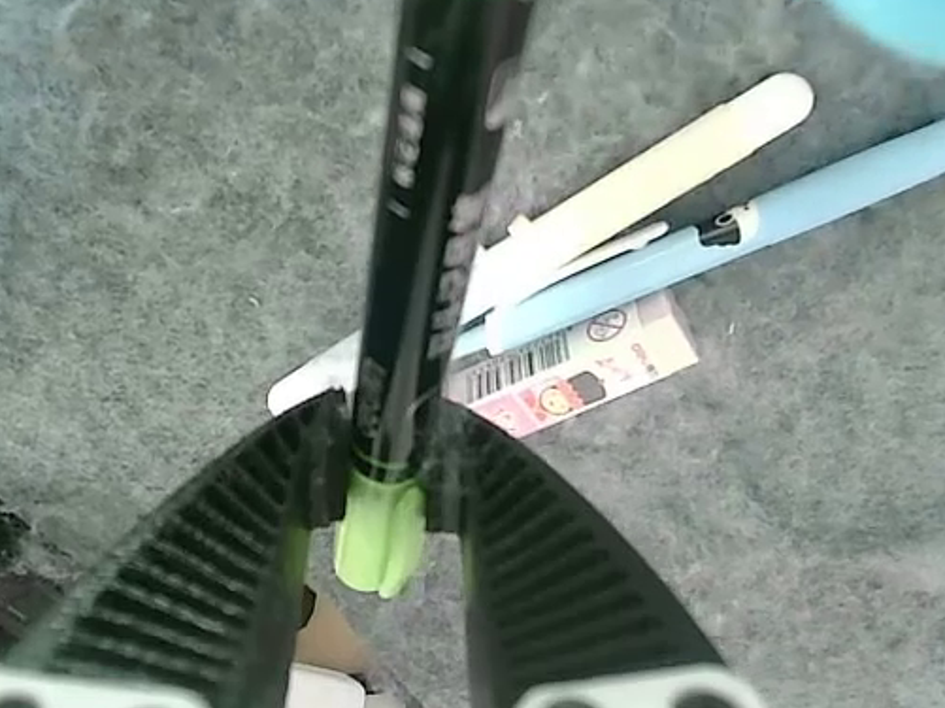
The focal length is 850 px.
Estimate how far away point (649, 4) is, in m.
0.18
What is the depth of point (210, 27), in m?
0.18
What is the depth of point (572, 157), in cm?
19.5
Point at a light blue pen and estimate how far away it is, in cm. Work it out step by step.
Position in the image: (913, 157)
Endpoints: (730, 210), (748, 254)
Size in pixels = √((748 − 730)² + (254 − 210)²) = 48 px
Actual size ≈ 1.1 cm
Distance from the camera = focal length × actual size ÷ size in pixels = 850 × 1.1 ÷ 48 = 19.5 cm
